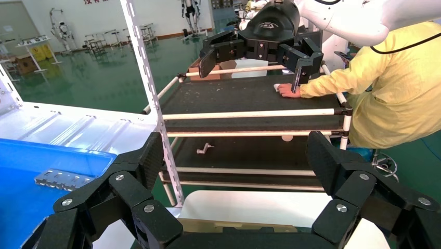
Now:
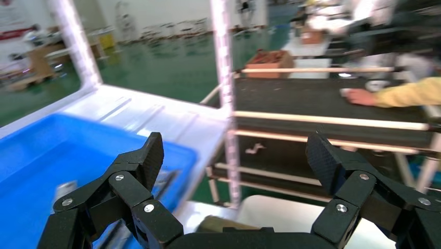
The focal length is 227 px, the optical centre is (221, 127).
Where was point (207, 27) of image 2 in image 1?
[155, 33]
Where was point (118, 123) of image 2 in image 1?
[46, 137]
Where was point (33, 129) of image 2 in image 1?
out of view
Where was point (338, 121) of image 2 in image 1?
[268, 114]
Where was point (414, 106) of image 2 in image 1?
[329, 94]
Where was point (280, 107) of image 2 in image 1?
[220, 106]
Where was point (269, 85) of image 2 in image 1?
[211, 87]
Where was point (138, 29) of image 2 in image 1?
[79, 38]
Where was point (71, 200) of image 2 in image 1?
on the gripper
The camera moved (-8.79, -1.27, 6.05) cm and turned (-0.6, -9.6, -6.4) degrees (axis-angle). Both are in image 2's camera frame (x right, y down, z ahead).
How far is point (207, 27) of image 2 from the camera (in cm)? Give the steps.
Match in image 1: (155, 33)
Lens distortion: small
Without the rotation = (155, 33) rotated by (0.6, 9.6, 6.4) degrees = (205, 29)
Disparity in x = 205 - 207 = -2 px, too small to triangulate
Depth ≈ 611.1 cm
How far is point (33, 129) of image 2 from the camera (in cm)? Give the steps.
Match in image 1: out of view, so can't triangulate
Depth ≈ 45.9 cm
